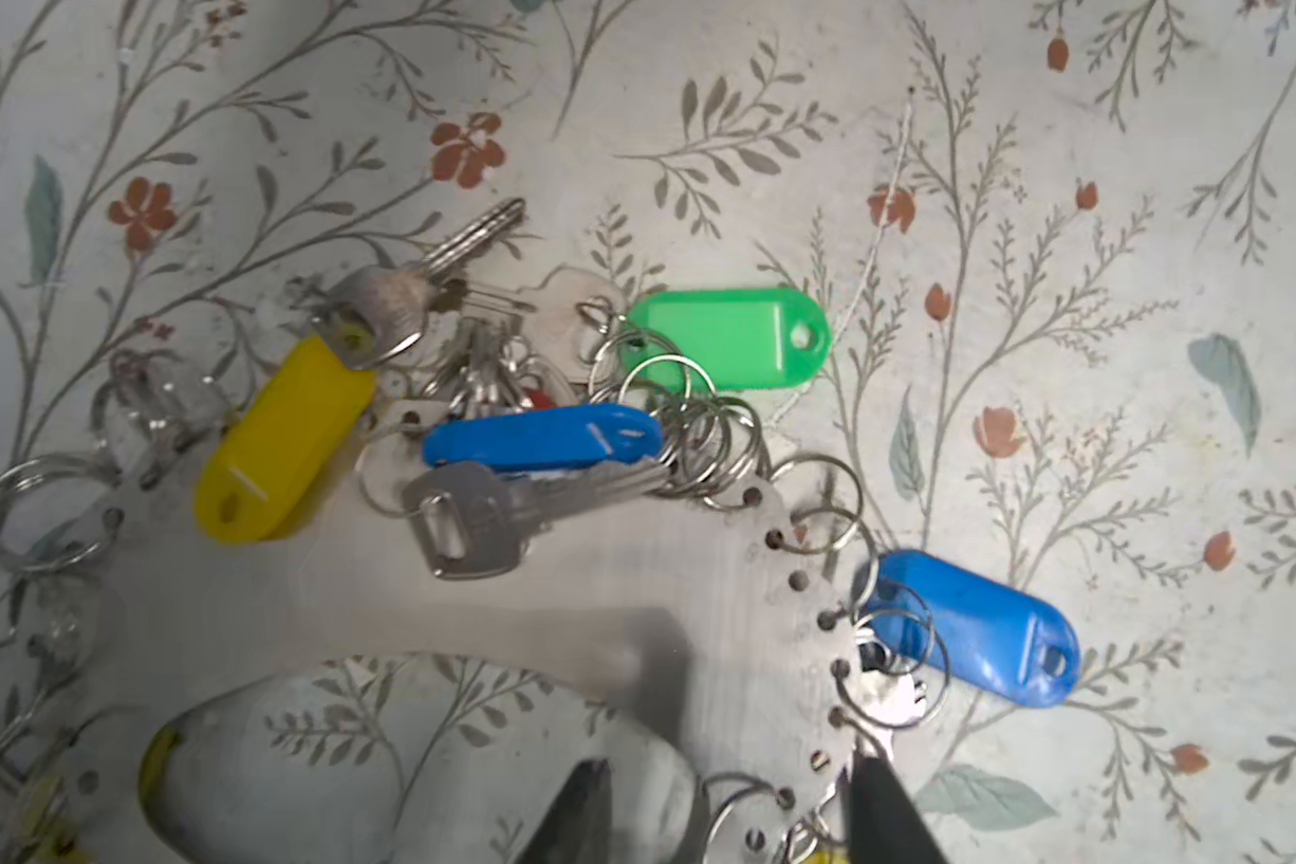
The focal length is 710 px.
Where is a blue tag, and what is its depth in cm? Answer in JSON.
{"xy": [1011, 639], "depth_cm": 15.6}
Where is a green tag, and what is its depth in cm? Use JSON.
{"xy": [757, 334], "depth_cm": 16.7}
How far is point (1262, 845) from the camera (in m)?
0.157
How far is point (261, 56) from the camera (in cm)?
17.5
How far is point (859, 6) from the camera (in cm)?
18.5
